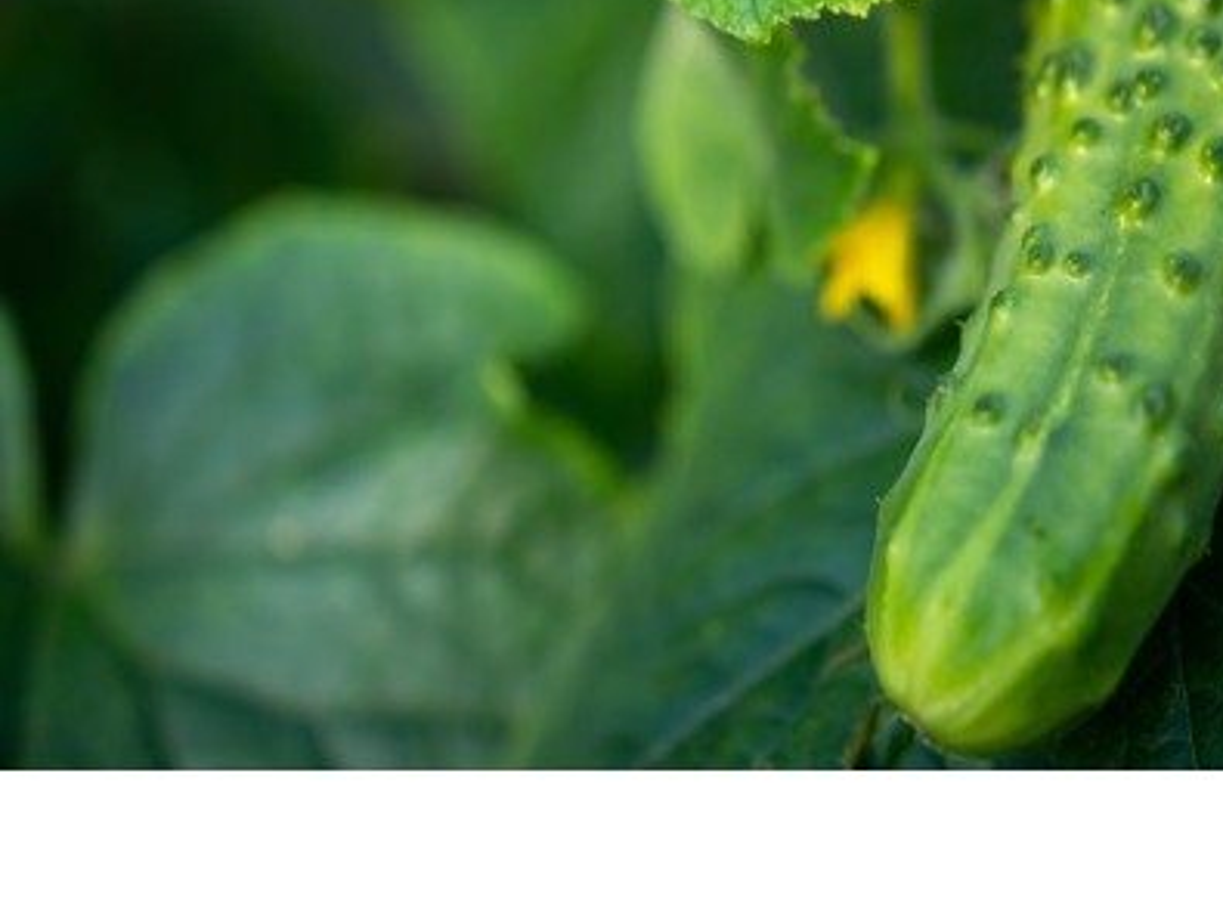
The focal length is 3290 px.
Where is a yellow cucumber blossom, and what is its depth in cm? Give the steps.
Position in the image: (874, 264)
Opposite edges: (843, 317), (887, 196)
Apparent size = sqrt((887 - 843)**2 + (317 - 196)**2) = 129 px
Physical size ~ 1.6 cm
Distance from the camera = focal length * physical size / apparent size = 3290 * 1.6 / 129 = 40.8 cm
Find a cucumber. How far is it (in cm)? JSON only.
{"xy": [1100, 301], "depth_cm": 35.3}
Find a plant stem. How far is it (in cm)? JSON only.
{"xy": [908, 72], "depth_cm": 41.6}
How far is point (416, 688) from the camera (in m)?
0.492
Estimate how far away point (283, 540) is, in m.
0.511
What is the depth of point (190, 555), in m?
0.514
